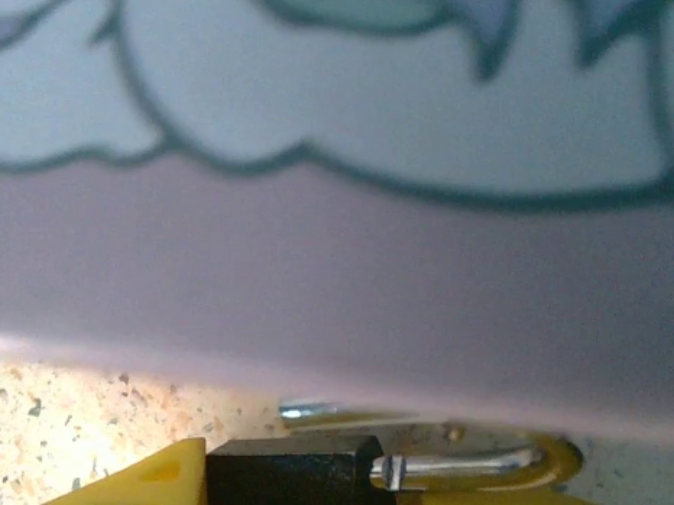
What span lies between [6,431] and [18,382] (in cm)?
1.0

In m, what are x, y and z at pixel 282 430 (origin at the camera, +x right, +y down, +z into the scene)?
(-0.010, 0.031, 0.098)

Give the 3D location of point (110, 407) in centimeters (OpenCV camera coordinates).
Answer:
(-4.3, 2.9, 10.4)

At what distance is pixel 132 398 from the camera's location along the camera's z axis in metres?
0.104

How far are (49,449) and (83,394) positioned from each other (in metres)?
0.013

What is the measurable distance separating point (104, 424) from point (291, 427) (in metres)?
0.037

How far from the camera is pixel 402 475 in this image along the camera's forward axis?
0.075 metres

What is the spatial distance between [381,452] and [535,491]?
21mm

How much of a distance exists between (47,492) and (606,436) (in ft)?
0.332

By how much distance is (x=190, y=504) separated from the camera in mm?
71

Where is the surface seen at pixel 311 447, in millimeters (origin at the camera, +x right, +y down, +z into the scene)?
(-4, 28, 81)

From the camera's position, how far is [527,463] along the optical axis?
0.073 meters

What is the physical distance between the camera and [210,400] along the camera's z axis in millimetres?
101

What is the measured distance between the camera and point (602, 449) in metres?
0.091

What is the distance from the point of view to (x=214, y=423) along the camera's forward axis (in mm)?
101

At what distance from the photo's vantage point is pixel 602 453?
9.1cm

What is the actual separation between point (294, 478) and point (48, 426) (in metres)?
0.058

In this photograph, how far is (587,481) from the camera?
9.1 cm
